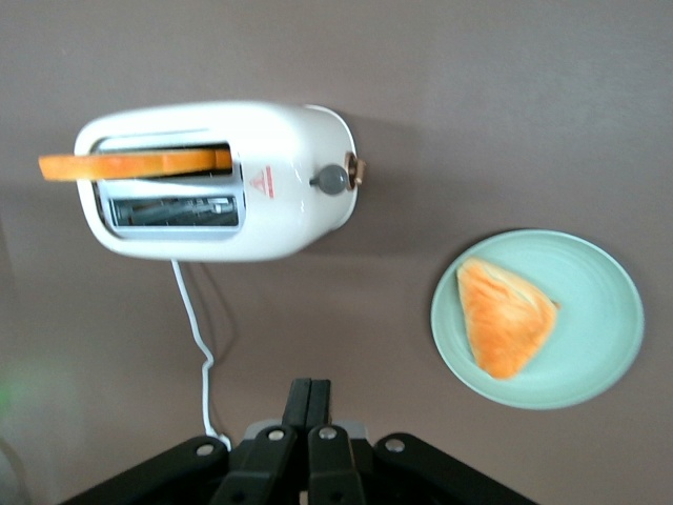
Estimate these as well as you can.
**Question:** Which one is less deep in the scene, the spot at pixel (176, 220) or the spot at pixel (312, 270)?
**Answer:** the spot at pixel (176, 220)

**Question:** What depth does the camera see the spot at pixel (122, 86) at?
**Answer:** about 50.7 cm

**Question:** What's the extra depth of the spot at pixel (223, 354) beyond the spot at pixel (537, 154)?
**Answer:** about 17.5 cm

